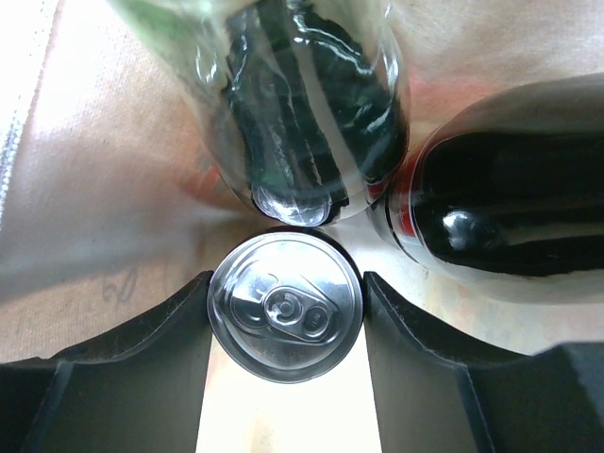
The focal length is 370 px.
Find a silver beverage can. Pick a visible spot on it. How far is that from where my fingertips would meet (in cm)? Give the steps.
Where the fingertips would meet: pixel (289, 277), depth ~ 14.9 cm
Silver beverage can: pixel (286, 294), depth ~ 12.4 cm
Forward = object depth - fingertip depth = 12.4 - 14.9 = -2.5 cm
Right of the fingertips ~ 0.0 cm
Down from the fingertips ~ 0.2 cm
Straight-line distance = sqrt(forward**2 + right**2 + down**2) = sqrt((-2.5)**2 + 0.0**2 + 0.2**2) = 2.5 cm
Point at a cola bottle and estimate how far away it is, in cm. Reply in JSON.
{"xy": [495, 203], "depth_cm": 7.8}
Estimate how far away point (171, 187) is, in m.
0.126
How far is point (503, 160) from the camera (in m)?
0.074
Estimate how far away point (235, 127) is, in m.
0.085
